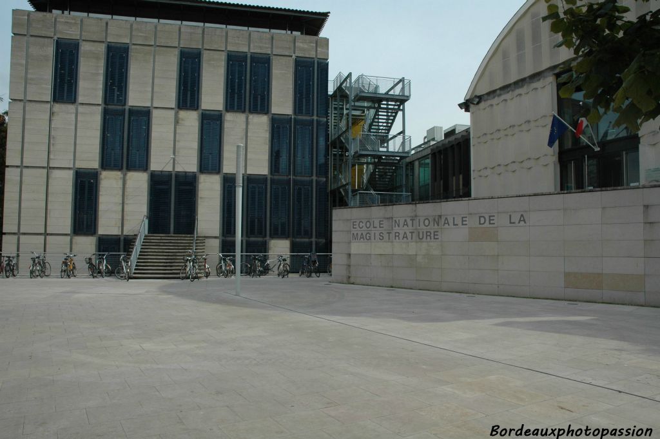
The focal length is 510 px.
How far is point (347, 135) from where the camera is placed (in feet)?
102

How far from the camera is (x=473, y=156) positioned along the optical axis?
2728 centimetres

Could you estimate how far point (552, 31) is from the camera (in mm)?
4492

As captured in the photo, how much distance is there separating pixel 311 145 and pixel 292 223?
4.75m

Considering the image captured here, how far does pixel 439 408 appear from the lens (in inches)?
194

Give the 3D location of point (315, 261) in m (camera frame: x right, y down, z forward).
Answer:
(-0.74, 2.13, 26.09)

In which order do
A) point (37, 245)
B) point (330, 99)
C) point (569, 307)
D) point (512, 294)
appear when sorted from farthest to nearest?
point (330, 99) → point (37, 245) → point (512, 294) → point (569, 307)

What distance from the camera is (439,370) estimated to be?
637 cm

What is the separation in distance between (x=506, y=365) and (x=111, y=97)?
27291 millimetres

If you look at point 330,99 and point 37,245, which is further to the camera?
point 330,99

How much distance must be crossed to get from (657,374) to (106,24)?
30.3m

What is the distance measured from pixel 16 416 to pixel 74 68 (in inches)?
1089

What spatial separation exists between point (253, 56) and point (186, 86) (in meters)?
4.19

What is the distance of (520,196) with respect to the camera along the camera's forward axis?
15.4 meters

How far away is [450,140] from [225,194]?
640 inches

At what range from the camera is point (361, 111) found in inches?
1296

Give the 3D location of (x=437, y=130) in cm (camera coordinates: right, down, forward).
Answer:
(934, -774, 4472)

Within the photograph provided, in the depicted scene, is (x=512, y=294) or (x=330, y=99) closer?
(x=512, y=294)

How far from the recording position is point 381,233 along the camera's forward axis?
62.9 feet

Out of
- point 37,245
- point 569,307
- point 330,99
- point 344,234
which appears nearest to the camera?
point 569,307

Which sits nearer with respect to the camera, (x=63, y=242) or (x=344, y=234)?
(x=344, y=234)

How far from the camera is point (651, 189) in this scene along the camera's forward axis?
13.0 m

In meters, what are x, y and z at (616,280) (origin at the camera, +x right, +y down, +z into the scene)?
(7.47, 1.60, 13.39)
